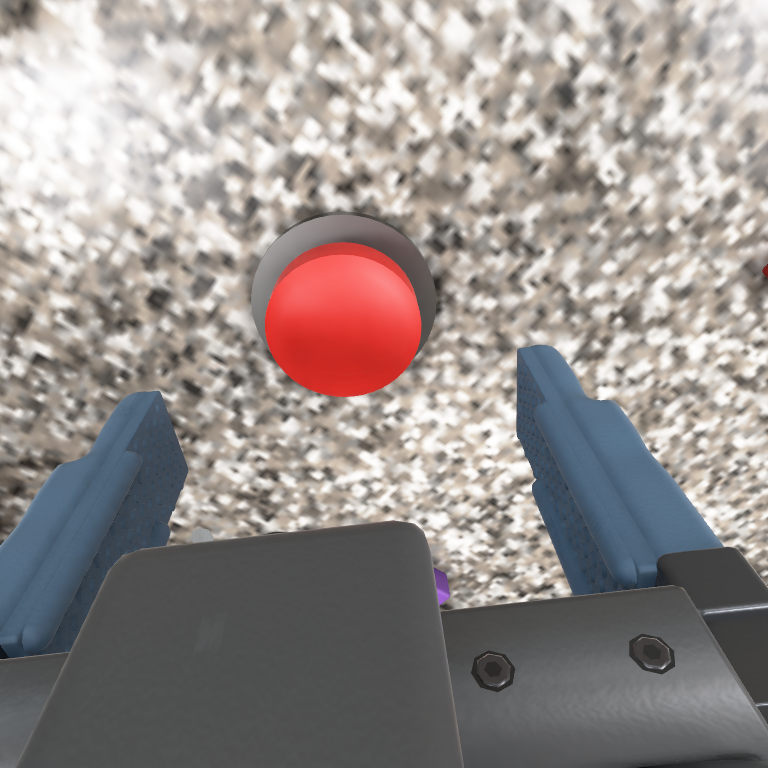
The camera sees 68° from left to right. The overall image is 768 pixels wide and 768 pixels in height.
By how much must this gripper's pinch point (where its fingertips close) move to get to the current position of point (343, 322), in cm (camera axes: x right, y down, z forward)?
(-0.3, -2.9, 4.0)

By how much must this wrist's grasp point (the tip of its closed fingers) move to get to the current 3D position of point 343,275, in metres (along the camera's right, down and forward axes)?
(-0.003, -0.044, 0.032)

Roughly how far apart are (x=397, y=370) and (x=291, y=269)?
53mm

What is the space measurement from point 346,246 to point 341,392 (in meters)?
0.054

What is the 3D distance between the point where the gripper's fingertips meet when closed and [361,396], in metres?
0.091

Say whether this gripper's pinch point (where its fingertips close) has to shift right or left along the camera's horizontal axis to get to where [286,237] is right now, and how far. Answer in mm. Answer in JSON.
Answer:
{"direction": "left", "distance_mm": 25}

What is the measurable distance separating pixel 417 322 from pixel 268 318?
0.173ft

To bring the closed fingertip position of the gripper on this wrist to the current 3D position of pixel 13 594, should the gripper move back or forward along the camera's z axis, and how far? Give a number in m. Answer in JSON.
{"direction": "back", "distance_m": 0.064}

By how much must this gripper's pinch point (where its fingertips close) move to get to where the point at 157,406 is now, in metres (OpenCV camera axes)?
(-0.048, -0.002, -0.010)

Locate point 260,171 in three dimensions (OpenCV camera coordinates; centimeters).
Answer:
(-4.3, -7.5, 20.0)

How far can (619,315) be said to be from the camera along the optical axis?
0.769 ft

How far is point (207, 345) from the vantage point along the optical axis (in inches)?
9.18

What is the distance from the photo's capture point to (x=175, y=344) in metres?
0.232

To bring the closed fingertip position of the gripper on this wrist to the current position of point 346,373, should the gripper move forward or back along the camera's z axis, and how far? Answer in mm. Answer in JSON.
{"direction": "forward", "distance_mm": 51}

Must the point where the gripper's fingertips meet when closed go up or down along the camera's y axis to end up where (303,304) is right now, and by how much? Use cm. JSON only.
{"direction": "up", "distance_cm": 3.5}

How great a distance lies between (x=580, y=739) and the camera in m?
0.057

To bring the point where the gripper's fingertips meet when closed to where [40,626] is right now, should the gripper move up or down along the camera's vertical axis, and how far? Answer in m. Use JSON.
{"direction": "down", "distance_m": 0.031}

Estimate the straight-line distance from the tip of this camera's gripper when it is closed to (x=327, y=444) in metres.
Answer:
0.107

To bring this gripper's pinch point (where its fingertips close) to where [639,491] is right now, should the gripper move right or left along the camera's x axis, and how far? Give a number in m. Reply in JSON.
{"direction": "right", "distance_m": 0.055}

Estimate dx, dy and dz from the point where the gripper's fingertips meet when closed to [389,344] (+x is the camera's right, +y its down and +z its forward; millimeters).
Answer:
(13, -22, 45)
